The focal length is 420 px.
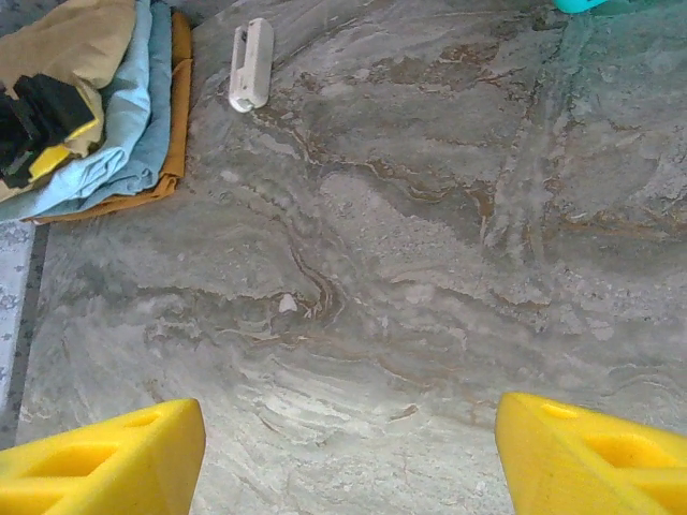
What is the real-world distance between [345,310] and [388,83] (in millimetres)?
213

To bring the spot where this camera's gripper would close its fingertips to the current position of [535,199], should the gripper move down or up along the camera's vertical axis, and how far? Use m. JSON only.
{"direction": "up", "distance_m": 0.078}

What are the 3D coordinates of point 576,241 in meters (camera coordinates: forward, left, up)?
(0.278, -0.155, 0.011)

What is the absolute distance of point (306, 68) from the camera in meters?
0.451

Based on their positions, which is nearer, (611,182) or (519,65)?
(611,182)

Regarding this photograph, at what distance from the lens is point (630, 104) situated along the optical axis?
0.277 m

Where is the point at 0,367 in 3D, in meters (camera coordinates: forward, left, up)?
(0.669, 0.556, -0.177)

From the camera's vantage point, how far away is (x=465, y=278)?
313mm

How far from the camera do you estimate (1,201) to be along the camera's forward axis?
0.539m

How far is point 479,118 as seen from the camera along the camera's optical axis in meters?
0.333

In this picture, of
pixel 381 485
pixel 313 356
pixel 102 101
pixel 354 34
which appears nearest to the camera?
pixel 381 485

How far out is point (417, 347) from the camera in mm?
323

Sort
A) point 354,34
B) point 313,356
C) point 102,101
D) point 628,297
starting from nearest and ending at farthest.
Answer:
point 628,297, point 313,356, point 354,34, point 102,101

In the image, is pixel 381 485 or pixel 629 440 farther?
pixel 381 485

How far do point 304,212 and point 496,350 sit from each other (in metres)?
0.217

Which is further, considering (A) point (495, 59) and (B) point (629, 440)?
(A) point (495, 59)

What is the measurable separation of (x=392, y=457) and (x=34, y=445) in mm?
285

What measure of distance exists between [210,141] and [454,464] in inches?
17.21

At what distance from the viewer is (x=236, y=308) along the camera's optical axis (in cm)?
43.3

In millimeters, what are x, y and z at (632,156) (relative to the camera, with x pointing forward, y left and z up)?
(271, -188, 67)

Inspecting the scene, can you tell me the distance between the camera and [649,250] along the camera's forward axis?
0.256 metres

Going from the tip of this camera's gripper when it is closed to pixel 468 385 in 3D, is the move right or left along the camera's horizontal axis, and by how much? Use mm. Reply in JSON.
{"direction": "right", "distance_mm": 87}

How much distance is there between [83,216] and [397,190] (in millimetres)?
517

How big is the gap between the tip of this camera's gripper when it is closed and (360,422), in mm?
260

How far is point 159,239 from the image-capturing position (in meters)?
0.529

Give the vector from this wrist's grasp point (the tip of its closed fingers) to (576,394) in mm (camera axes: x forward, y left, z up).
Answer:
(168, -145, -50)

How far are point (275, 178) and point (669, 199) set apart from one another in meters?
0.333
